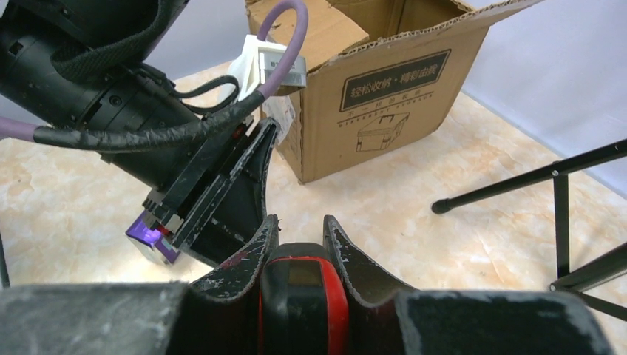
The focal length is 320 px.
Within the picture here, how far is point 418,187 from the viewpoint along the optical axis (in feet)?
1.47

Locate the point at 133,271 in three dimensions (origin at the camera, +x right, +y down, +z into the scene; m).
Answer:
(-0.203, 0.104, 0.358)

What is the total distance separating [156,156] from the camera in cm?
18.7

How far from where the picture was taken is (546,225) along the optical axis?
419 millimetres

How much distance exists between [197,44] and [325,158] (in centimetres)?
38.2

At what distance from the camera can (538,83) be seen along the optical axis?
1.660 feet

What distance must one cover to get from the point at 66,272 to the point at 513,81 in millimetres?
696

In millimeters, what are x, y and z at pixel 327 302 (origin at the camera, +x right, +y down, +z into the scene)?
(3, 28, 73)

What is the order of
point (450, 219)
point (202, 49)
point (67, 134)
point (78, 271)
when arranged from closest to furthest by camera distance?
1. point (67, 134)
2. point (78, 271)
3. point (450, 219)
4. point (202, 49)

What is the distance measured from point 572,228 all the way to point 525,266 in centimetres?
10.2

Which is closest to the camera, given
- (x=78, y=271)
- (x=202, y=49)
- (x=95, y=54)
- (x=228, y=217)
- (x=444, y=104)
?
(x=95, y=54)

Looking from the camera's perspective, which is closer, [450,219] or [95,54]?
[95,54]

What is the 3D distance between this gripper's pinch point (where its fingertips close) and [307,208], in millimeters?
270

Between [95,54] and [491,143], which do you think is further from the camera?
[491,143]

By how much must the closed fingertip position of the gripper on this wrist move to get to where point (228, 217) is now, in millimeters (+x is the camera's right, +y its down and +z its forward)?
(-50, 3, 54)

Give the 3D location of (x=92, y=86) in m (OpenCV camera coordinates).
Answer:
(-0.116, -0.049, 0.167)

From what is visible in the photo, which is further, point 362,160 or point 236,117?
point 362,160

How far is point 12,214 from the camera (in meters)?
0.39

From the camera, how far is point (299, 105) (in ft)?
1.07

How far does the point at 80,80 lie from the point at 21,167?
1.307 feet

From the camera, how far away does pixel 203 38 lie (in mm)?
606

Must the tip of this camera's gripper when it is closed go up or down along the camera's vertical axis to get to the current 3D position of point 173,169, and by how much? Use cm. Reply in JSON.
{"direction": "up", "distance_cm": 2.6}

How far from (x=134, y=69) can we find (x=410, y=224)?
13.58 inches

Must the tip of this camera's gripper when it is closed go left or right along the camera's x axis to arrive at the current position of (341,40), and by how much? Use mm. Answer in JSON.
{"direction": "right", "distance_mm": 31}

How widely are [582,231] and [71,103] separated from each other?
551 mm

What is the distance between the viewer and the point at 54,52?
0.518 ft

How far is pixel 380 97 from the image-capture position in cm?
37.1
